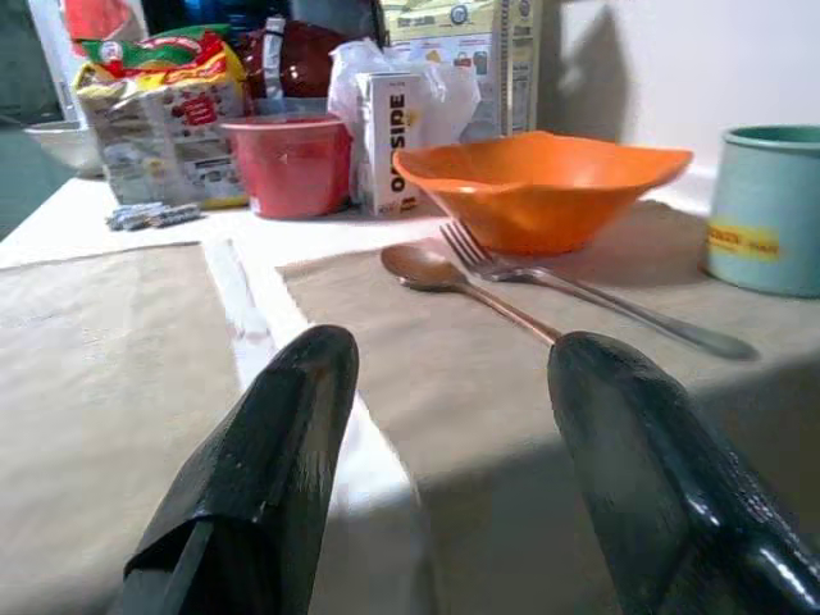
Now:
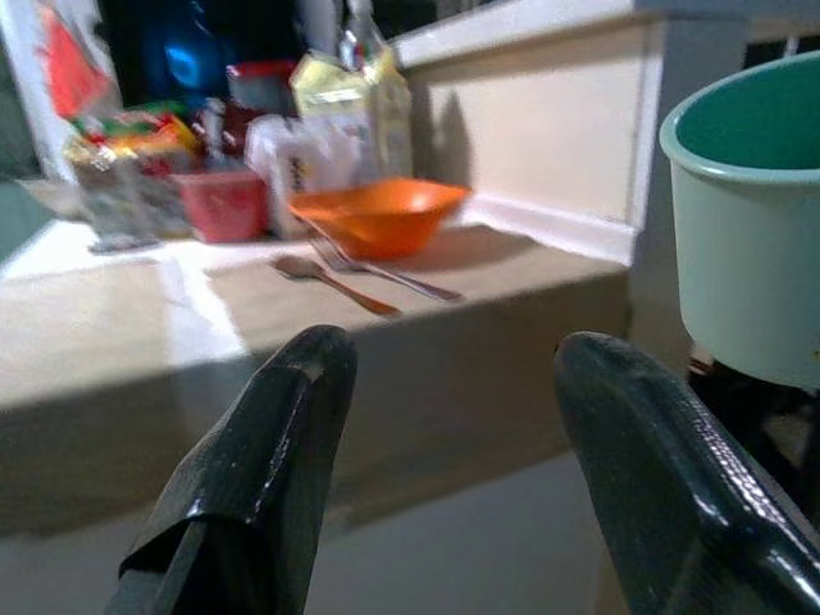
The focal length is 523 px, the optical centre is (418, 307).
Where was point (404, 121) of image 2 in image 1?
[534, 48]
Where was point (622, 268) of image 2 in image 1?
out of view
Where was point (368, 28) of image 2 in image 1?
out of view
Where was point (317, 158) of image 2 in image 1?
[424, 99]
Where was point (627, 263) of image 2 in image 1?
out of view
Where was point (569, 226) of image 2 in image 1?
out of view
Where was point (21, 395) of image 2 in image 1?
out of view
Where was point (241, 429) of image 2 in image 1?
on the gripper
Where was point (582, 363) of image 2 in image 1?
on the gripper
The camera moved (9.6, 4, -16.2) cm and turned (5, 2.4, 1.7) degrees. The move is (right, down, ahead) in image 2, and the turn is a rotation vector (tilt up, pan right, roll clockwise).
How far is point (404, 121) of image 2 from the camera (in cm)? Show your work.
In image 1: (534, 48)
Lens distortion: small
Corrected for the turn = (534, 48) rotated by (-5, -2.4, -1.7) degrees = (501, 102)
Disparity in x = 501 - 404 = 97 px
Pixels from centre = 501 - 418 = 83 px
Depth = (focal length · move right - pixels from centre · move ahead) / disparity = (523 · 9.6 - 83 · (-16.2)) / 97 = (5020.8 - (-1344.6)) / 97 = 6365.4 / 97 = 65.6 cm
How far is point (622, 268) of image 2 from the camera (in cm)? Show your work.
In image 1: out of view, so can't triangulate
Depth by eye ≈ 42.7 cm
